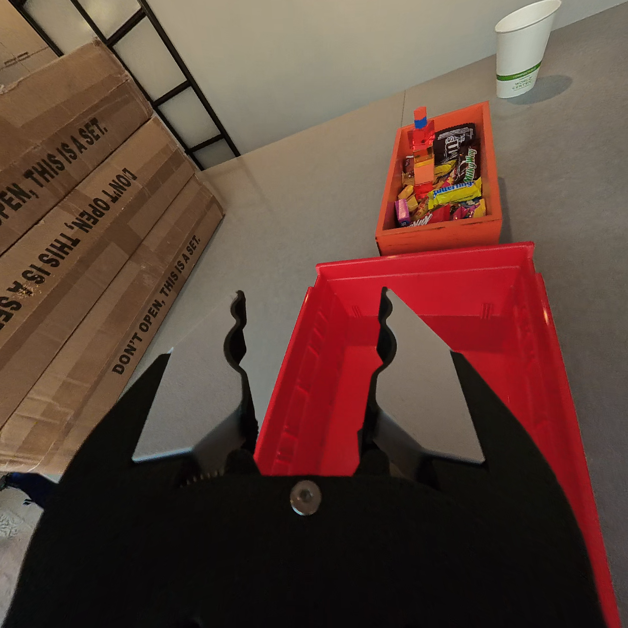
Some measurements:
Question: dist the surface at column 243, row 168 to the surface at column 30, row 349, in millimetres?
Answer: approx 791 millimeters

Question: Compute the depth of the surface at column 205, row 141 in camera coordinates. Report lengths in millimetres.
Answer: About 2415 millimeters from the camera.

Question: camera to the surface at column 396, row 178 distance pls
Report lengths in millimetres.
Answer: The surface at column 396, row 178 sits about 390 millimeters away.

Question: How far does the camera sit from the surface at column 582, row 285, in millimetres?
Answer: It's 289 millimeters away.

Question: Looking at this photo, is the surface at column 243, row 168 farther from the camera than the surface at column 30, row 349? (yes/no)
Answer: Yes

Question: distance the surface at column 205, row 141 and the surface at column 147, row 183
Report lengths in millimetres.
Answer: Best guess: 2367 millimeters.

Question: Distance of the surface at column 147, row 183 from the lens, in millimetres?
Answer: The camera is 552 millimeters from the surface at column 147, row 183.

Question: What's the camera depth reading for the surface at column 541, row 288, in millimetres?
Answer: It's 205 millimeters away.

